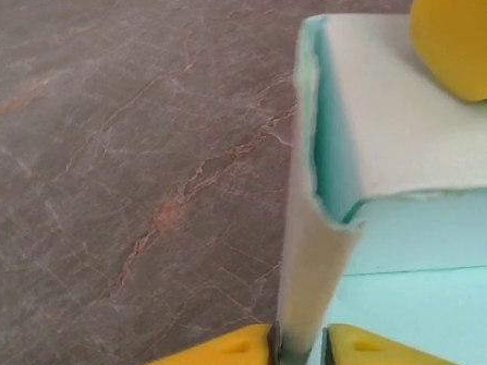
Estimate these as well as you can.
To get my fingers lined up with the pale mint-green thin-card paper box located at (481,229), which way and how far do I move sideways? right: 5.5 cm
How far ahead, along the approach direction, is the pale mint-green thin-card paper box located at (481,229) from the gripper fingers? ~4.4 cm
